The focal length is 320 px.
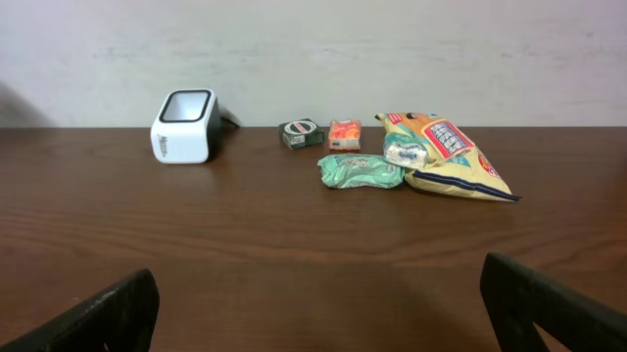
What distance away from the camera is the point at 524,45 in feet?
1.657

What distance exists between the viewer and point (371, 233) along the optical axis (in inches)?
13.93

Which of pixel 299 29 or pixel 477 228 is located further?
pixel 299 29

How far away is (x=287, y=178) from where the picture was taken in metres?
0.456

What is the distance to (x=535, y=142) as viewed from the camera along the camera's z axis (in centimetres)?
53.1

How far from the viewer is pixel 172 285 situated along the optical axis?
30.1 cm

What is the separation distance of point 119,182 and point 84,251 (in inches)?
5.74

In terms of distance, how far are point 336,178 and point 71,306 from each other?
30.4 cm

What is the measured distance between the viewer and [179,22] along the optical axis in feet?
1.741

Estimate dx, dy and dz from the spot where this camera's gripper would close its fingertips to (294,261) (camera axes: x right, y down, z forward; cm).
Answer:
(-1.6, 5.3, 22.7)

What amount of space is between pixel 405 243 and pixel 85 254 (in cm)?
34.2

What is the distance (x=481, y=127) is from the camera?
1.922 ft

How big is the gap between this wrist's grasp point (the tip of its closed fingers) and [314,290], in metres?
0.209

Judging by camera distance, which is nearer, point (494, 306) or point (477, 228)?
point (494, 306)

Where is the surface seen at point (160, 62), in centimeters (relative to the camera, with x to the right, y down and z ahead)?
(-27.1, -20.3, 56.8)

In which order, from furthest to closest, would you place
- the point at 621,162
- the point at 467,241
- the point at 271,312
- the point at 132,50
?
the point at 132,50, the point at 621,162, the point at 467,241, the point at 271,312

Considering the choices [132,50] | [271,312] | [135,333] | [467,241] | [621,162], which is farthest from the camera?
[132,50]

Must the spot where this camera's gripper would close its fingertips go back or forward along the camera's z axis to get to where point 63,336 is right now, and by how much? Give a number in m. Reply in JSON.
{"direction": "back", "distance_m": 0.035}

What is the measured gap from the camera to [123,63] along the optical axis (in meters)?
0.575

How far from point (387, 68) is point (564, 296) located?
20.56 inches

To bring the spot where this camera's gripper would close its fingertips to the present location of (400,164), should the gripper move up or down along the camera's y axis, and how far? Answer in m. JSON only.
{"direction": "up", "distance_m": 0.047}

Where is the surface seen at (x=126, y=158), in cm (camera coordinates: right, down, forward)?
(-30.7, -2.6, 52.7)

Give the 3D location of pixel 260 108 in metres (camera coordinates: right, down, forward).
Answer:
(-0.095, -0.125, 0.597)

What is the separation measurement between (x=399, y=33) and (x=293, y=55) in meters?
0.176

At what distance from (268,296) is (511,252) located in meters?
0.248

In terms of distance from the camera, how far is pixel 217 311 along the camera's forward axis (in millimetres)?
275

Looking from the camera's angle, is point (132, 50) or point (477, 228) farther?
point (132, 50)
